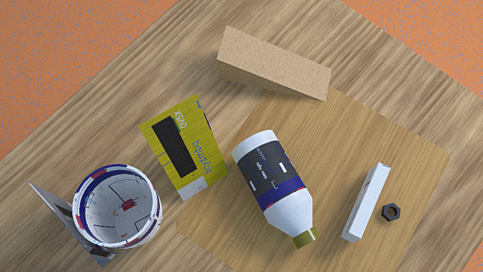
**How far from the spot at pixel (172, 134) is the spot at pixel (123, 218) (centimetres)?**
13.9cm

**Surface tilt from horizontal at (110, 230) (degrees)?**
78°

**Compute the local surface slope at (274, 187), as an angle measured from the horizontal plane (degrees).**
16°

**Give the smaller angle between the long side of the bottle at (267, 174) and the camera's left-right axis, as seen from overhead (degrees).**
62°

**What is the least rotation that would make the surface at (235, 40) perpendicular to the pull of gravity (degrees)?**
20°

